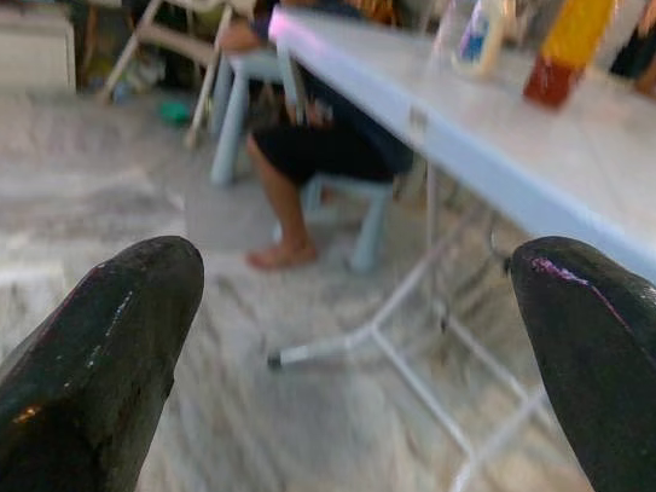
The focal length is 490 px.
Query: The spot at [279, 398] — depth in m? Leave out the unit.
Result: 1.060
Query: Find the depth of the spot at [272, 365]. Report lengths in m. Leave out the unit.
Result: 1.124
Query: What depth does the camera see the spot at [312, 349] at in m? Leave out the unit.
Result: 1.112
Query: I'd like to know how much farther the spot at [259, 455] is than the spot at [580, 69] from where the camera is. Report lengths in m. Leave out the unit.
Result: 0.337
Query: Let me know the depth of the spot at [586, 466]. Report lengths in m. Leave out the unit.
Result: 0.080
Query: Tell me how far into the scene the spot at [250, 395] sits, measured from the camera. Report lengths in m. Leave out the unit.
Result: 1.046
Query: I'm wondering how far the spot at [259, 455] is from the spot at [272, 365]. Report lengths in m. Leave out the unit.
Result: 0.216
